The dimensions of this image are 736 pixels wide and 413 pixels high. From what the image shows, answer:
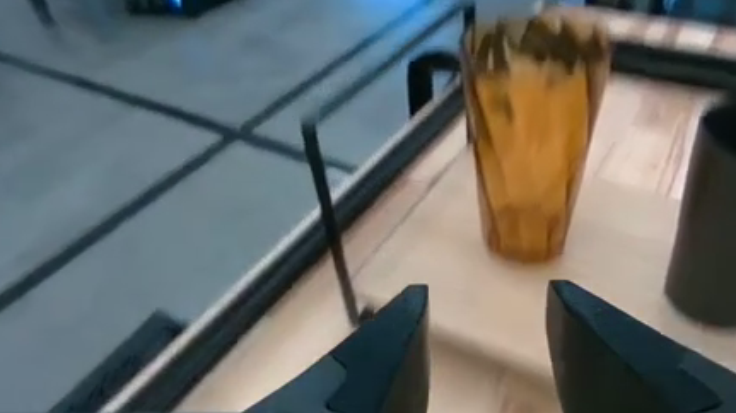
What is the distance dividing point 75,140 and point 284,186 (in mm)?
979

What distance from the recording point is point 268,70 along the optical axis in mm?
2668

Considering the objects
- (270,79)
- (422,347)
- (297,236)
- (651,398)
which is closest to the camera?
(651,398)

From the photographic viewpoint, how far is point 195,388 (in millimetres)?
401

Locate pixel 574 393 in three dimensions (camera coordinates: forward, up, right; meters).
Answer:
(0.086, -0.030, 0.034)

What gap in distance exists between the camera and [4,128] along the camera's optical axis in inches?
98.23

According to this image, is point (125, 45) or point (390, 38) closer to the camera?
point (390, 38)

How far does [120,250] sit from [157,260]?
0.151 m

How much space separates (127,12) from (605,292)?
12.021 feet

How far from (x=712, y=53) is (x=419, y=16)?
2.491 m

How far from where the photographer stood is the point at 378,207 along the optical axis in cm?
52.5

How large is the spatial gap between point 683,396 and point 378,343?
0.039m

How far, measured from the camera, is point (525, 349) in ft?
1.104

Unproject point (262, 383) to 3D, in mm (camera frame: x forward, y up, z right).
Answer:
(397, -124, -73)

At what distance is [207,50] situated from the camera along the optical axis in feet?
9.615

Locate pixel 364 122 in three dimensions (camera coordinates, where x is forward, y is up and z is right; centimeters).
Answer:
(223.1, 33.7, -0.6)

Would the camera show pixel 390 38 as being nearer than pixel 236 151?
No

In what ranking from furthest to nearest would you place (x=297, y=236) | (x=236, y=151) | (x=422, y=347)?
(x=236, y=151)
(x=297, y=236)
(x=422, y=347)

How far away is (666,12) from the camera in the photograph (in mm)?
2204

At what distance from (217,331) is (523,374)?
225mm

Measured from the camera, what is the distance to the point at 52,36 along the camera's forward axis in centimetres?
326.0

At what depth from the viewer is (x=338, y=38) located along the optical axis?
2864mm

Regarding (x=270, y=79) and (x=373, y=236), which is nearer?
(x=373, y=236)
